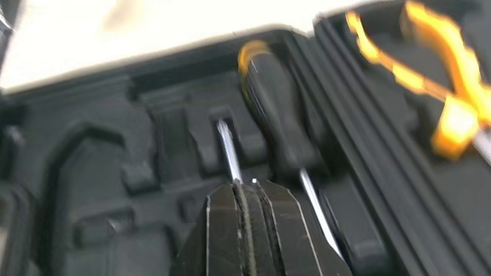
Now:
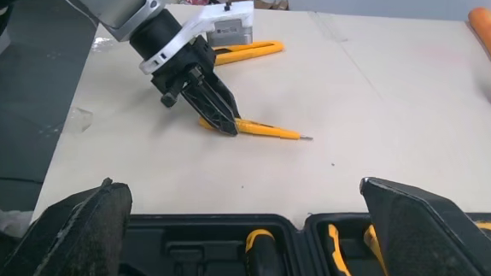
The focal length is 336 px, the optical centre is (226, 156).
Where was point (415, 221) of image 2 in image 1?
on the gripper
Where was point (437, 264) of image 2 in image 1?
on the gripper
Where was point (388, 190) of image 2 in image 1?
on the gripper
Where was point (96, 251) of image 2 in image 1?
on the gripper
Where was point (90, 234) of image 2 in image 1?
on the gripper
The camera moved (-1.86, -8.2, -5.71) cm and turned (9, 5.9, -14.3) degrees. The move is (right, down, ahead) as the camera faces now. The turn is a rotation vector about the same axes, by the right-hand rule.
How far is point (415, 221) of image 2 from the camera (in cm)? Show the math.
Match in image 1: it moves with the camera, so can't triangulate
Depth by eye ≈ 7.4 cm
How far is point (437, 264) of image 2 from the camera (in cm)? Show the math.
Match in image 1: it moves with the camera, so can't triangulate
Depth by eye ≈ 6.6 cm
